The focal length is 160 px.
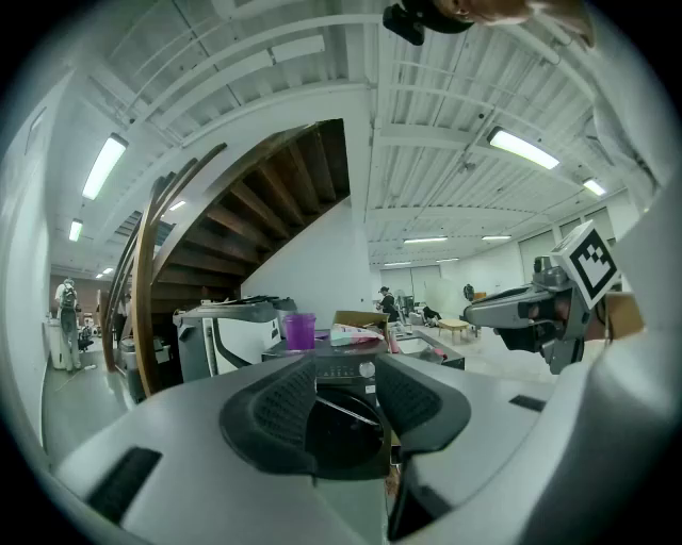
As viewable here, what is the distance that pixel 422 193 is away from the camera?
2.36 meters

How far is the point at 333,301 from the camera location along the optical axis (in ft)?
7.21

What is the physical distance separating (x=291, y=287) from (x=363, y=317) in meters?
1.11

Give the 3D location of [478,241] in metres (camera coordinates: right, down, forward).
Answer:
(4.263, -1.062, 4.205)

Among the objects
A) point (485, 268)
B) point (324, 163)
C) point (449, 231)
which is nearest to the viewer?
point (324, 163)

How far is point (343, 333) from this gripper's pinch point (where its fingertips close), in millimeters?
728

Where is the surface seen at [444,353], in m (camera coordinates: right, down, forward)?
(0.778, 0.620, 1.062)

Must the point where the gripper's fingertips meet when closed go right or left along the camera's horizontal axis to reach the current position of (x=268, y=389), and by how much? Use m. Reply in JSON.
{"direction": "left", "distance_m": 0.042}

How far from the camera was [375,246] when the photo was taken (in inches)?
182.81

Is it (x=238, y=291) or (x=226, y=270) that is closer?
(x=226, y=270)

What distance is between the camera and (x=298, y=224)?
83.05 inches

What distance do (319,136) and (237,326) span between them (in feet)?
5.14

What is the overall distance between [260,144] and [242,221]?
79.2 centimetres

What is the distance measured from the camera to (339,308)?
7.205ft

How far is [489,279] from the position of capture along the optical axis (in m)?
4.43

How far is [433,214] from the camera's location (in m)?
2.91

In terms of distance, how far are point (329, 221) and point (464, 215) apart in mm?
2877

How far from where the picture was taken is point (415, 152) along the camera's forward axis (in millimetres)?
1524

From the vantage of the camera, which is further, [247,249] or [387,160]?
[247,249]

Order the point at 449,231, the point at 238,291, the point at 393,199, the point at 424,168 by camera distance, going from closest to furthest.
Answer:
the point at 424,168, the point at 238,291, the point at 393,199, the point at 449,231

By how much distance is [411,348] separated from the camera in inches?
58.71

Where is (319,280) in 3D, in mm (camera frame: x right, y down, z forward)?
(-352, 85, 2205)

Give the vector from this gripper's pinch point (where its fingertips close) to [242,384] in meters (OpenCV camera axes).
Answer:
(-0.053, -0.004, -0.054)

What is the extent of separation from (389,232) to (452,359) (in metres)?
3.60

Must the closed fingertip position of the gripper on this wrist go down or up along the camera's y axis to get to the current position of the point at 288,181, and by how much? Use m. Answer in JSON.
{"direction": "up", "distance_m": 0.991}

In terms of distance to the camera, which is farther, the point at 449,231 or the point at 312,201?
the point at 449,231

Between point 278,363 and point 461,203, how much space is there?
3725 millimetres
